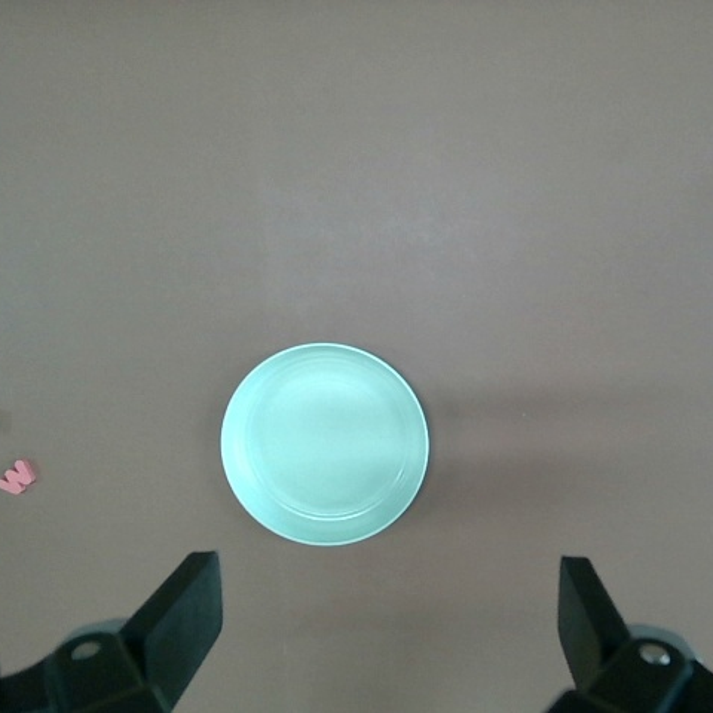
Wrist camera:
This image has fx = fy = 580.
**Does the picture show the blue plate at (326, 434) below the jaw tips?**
no

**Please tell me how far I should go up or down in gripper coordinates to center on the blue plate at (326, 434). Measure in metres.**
down by 0.062 metres

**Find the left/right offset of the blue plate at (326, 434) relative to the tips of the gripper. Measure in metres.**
left by 0.091 metres

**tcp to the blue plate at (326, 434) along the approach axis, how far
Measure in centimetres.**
approximately 40.1 centimetres

